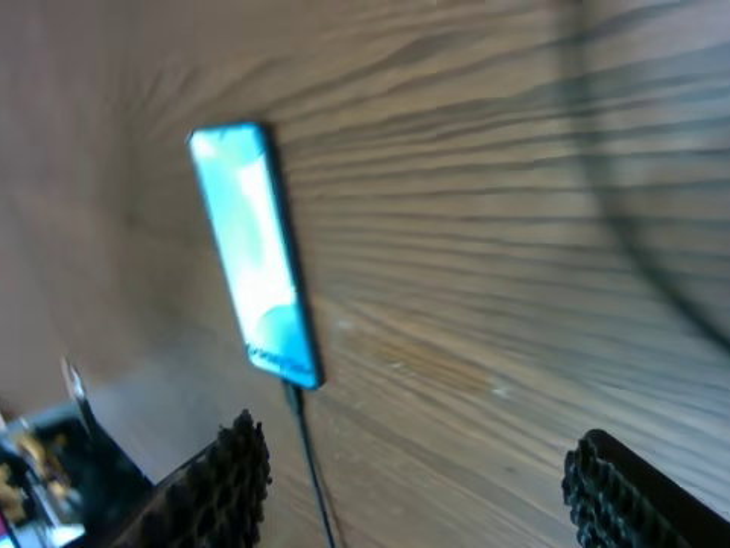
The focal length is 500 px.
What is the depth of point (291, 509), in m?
0.399
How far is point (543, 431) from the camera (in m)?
0.200
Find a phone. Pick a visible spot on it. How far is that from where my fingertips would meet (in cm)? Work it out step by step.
Where the fingertips would meet: pixel (431, 452), depth ≈ 9.5 cm
Phone: pixel (231, 149), depth ≈ 26.7 cm
Ahead = object depth - fingertip depth = 26.7 - 9.5 = 17.2 cm
Right of the fingertips ≈ -10.9 cm
Down from the fingertips ≈ -10.1 cm
Total distance = sqrt(ahead^2 + right^2 + down^2) = sqrt(17.2^2 + (-10.9)^2 + (-10.1)^2) = 22.7 cm
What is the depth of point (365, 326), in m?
0.255
